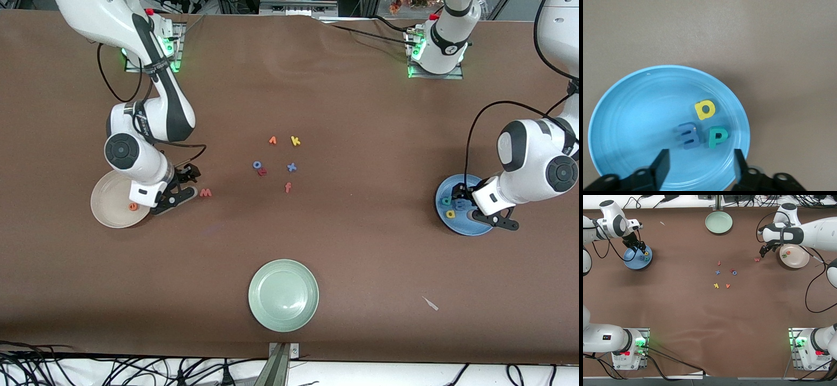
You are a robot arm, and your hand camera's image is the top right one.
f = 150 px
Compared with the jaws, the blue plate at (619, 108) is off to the left.
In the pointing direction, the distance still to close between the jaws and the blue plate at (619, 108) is 1.1in.
